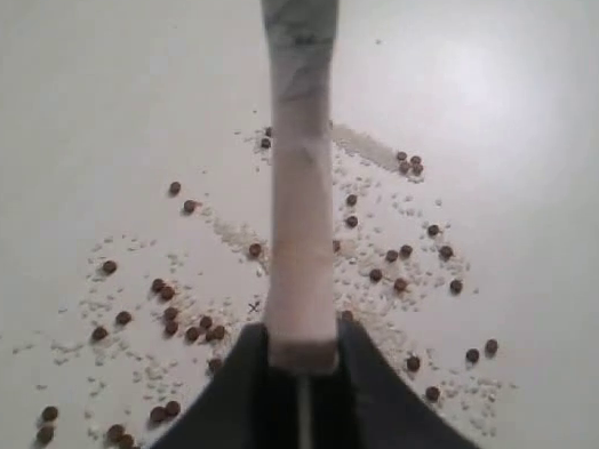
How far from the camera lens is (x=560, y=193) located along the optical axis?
0.413m

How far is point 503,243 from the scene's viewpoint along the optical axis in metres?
0.383

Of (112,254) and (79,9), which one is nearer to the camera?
(112,254)

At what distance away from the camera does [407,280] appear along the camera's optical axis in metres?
0.358

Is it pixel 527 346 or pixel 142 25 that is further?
pixel 142 25

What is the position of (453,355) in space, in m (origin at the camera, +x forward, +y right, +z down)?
(0.334, 0.090, 0.077)

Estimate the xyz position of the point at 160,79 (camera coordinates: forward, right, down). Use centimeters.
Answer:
(43.3, -10.7, -11.2)

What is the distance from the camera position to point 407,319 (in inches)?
13.54

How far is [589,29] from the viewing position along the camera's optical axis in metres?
0.528

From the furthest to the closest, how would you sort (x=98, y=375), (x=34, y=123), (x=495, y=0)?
(x=495, y=0) > (x=34, y=123) > (x=98, y=375)

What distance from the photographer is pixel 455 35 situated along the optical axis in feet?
1.648

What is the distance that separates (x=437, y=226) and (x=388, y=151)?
72 mm

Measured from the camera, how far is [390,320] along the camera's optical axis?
13.47 inches

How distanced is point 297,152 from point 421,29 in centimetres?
44.7

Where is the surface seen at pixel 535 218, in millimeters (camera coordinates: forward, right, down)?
(398, 165, -4)

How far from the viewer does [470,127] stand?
17.35 inches

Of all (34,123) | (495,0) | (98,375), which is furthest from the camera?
(495,0)

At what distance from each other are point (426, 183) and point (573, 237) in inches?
4.13

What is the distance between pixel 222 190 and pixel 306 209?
28.9cm

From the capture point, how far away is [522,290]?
1.196 ft

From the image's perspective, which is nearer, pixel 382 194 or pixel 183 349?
pixel 183 349

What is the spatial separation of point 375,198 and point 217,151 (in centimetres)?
11.7

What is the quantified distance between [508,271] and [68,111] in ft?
1.065
